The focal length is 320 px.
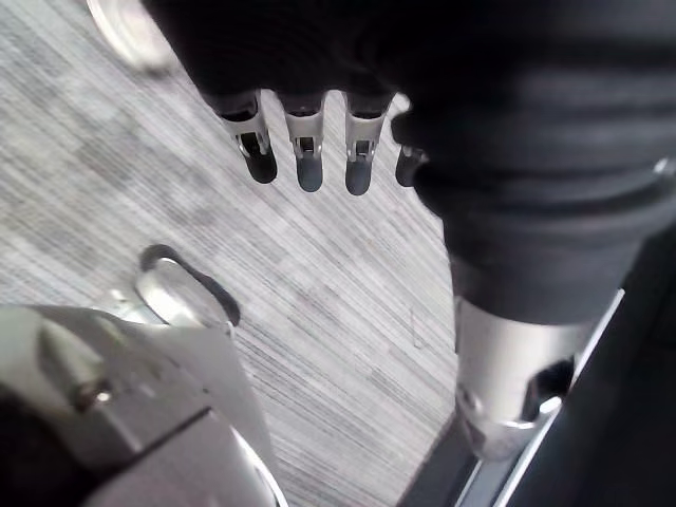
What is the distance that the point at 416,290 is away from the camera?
725mm

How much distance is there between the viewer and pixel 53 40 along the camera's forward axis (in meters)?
0.446

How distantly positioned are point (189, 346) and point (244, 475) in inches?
3.89

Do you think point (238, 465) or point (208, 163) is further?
point (208, 163)

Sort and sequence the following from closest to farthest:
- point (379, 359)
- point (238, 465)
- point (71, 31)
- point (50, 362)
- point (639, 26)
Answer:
point (639, 26) < point (50, 362) < point (238, 465) < point (71, 31) < point (379, 359)

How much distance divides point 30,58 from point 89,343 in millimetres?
554

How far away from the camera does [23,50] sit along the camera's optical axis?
43.5 cm

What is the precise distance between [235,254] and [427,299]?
1.421 ft

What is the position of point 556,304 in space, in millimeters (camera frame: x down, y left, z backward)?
(9, -43, -66)

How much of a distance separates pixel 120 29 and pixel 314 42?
59.2 cm

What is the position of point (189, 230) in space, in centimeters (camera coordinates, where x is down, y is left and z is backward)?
(-5.5, 26.6, -54.0)

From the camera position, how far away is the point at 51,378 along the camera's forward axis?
0.115 metres

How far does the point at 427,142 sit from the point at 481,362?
2.18 inches

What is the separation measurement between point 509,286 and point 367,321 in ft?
2.073

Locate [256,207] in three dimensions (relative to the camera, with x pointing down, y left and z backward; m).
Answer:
(-0.100, 0.163, -0.574)

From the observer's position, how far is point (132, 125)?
0.493m

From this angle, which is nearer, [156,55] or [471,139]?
[471,139]

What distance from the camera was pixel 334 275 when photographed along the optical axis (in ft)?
2.117

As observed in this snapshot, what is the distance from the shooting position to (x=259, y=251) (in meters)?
0.585

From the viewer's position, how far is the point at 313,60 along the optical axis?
0.234 feet

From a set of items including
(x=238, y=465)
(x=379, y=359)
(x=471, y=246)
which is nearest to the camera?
(x=471, y=246)

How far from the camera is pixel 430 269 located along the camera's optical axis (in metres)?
0.732

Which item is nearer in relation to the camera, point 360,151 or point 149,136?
point 360,151
